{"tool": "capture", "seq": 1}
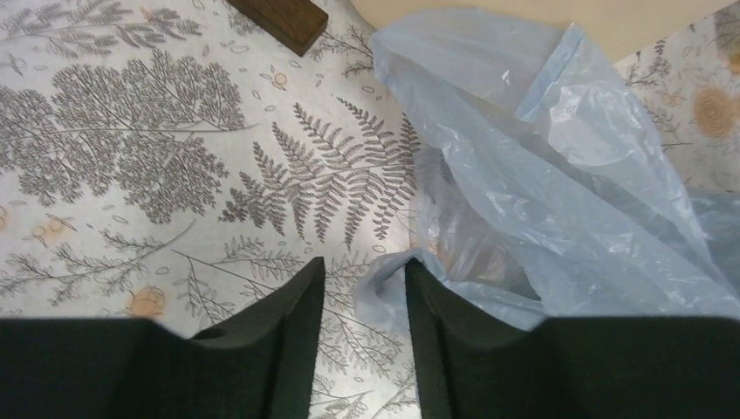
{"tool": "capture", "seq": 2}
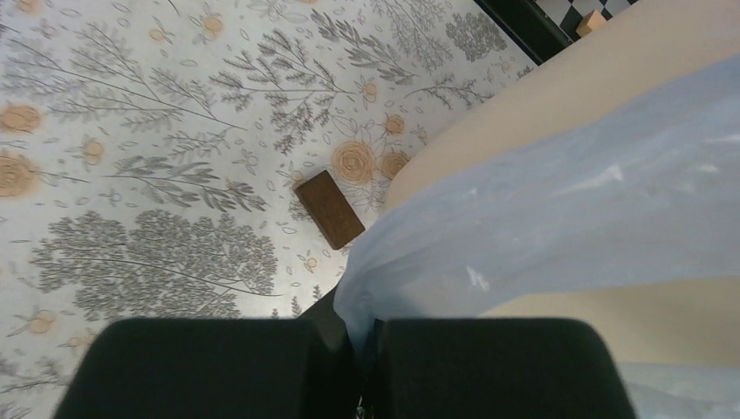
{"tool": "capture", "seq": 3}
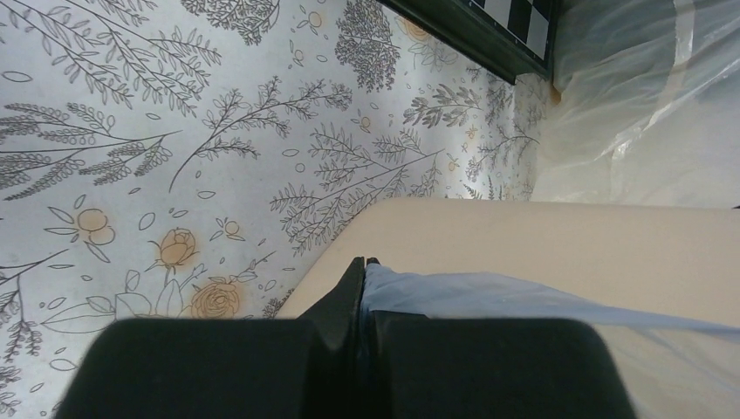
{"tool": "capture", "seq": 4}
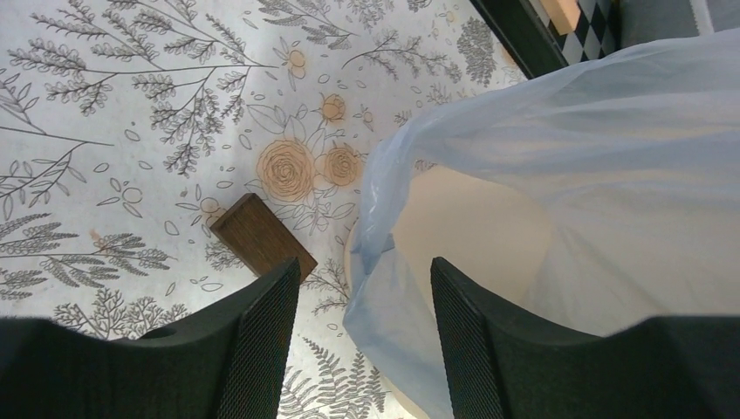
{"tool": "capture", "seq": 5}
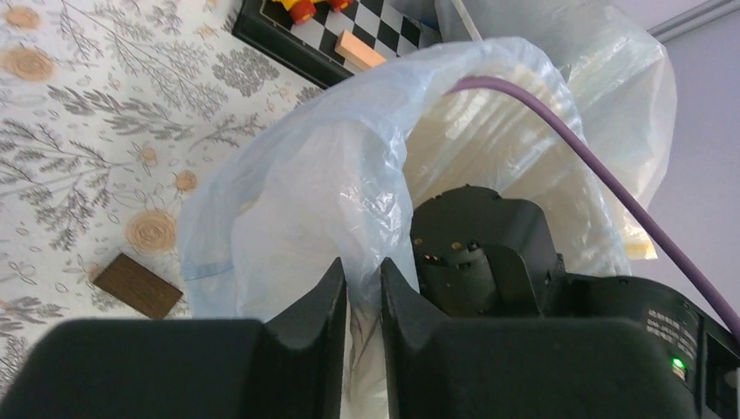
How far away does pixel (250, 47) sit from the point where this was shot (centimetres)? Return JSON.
{"result_cm": 41.7}

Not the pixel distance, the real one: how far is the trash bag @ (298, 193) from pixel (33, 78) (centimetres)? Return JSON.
{"result_cm": 30.1}

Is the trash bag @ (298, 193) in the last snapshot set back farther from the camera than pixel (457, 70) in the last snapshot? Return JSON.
{"result": false}

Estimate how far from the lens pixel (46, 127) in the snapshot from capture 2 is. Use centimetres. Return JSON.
{"result_cm": 25.1}

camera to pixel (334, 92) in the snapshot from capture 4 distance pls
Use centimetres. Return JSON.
{"result_cm": 25.5}

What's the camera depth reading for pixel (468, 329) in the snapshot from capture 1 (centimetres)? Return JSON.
{"result_cm": 7.6}

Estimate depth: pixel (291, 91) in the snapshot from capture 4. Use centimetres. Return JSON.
{"result_cm": 23.6}

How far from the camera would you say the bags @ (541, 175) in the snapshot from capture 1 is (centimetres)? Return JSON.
{"result_cm": 17.7}

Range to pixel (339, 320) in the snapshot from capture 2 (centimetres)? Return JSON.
{"result_cm": 8.4}

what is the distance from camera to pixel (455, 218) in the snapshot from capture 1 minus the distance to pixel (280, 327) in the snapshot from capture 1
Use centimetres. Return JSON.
{"result_cm": 17.6}

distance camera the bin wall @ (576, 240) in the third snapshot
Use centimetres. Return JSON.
{"result_cm": 16.5}

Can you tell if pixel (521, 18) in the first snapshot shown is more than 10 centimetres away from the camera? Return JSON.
{"result": true}

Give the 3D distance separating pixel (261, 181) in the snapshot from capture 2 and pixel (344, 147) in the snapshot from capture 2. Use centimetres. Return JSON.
{"result_cm": 7.7}

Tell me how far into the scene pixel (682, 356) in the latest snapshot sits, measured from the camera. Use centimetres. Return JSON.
{"result_cm": 17.4}

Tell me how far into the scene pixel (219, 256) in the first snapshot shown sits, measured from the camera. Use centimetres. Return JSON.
{"result_cm": 22.9}

